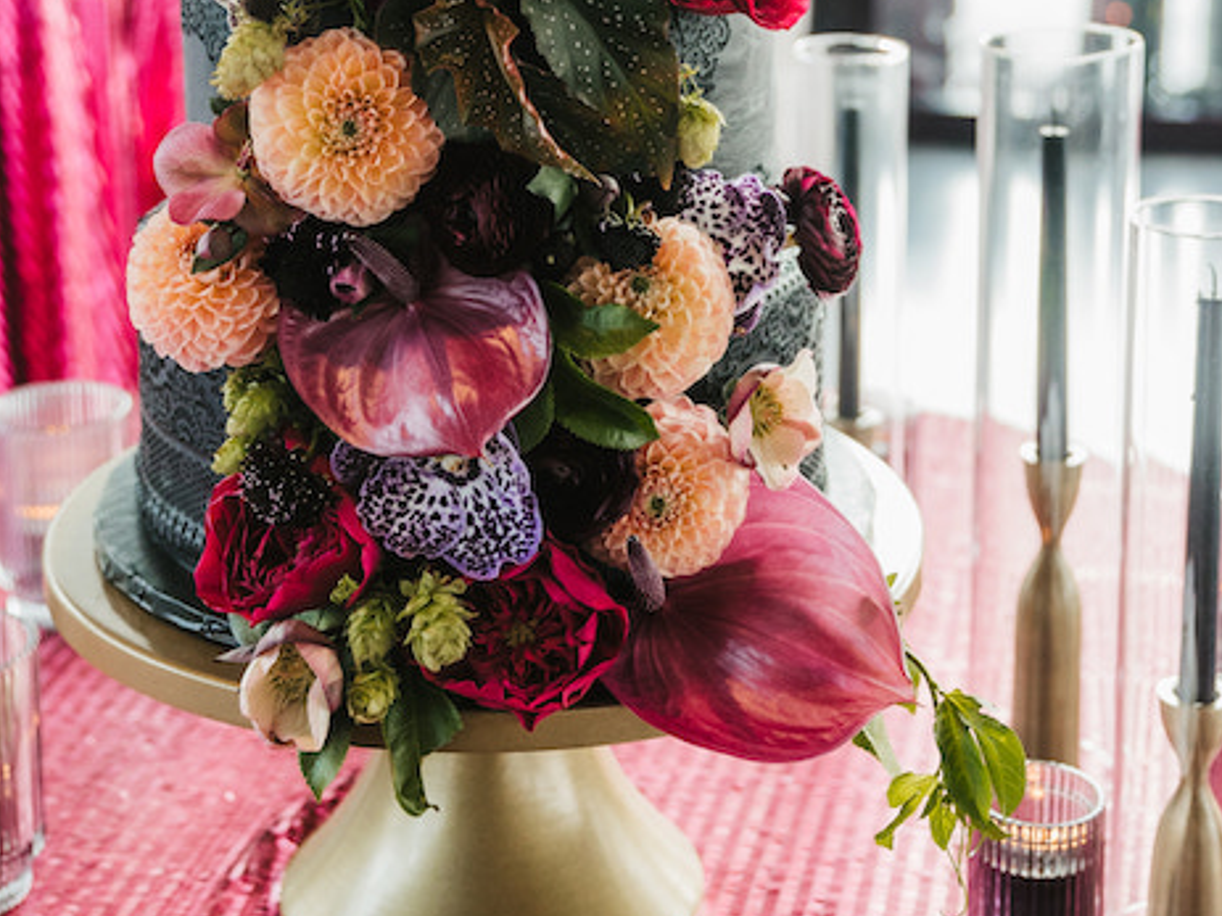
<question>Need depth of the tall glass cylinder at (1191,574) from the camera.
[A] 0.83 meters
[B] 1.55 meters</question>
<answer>[B]</answer>
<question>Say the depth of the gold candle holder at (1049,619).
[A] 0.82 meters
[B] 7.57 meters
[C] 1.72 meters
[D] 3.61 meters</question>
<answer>[C]</answer>
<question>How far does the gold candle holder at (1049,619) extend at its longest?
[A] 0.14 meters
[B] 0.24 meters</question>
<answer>[A]</answer>
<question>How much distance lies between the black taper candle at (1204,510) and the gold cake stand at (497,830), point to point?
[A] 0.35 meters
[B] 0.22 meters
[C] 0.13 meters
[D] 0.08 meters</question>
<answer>[A]</answer>
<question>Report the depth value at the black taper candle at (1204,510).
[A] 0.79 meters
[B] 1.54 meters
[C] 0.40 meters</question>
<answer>[B]</answer>
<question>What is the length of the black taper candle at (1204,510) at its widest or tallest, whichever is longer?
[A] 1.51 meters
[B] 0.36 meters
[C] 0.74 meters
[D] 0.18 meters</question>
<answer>[D]</answer>
